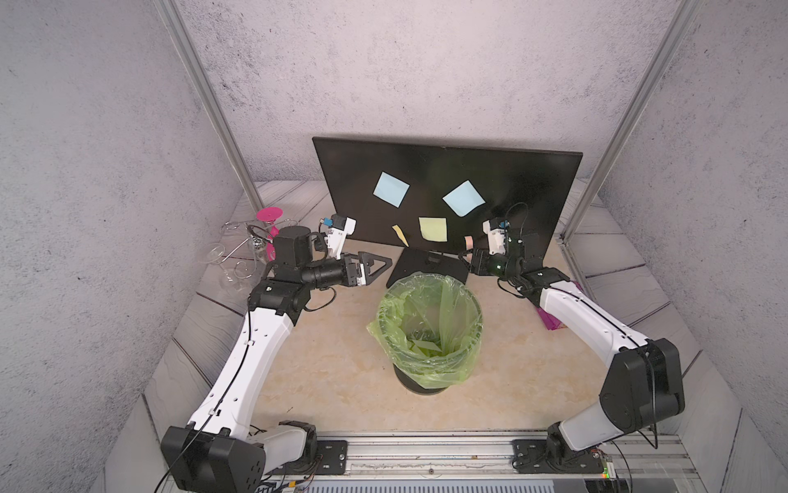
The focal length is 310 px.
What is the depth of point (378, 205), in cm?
83.4
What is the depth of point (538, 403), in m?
0.83
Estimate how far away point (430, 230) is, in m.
0.89
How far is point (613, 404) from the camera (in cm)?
46.7
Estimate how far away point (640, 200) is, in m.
0.89
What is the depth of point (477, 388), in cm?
86.2
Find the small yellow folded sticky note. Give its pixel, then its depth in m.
(397, 230), 0.920 m
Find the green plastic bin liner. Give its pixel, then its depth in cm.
(430, 325), 87.5 cm
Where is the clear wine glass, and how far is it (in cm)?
(242, 269), 77.9 cm
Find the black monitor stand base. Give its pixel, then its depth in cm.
(413, 261), 114.1 cm
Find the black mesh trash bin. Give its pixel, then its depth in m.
(421, 391), 0.850 m
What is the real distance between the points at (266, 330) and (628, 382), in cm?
52.6
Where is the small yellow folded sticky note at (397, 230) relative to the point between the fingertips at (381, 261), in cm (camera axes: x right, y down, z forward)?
3.1, -9.0, 23.2
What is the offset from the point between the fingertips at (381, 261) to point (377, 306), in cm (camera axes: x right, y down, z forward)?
-1.2, 10.5, 3.2
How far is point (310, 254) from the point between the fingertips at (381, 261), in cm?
16.9
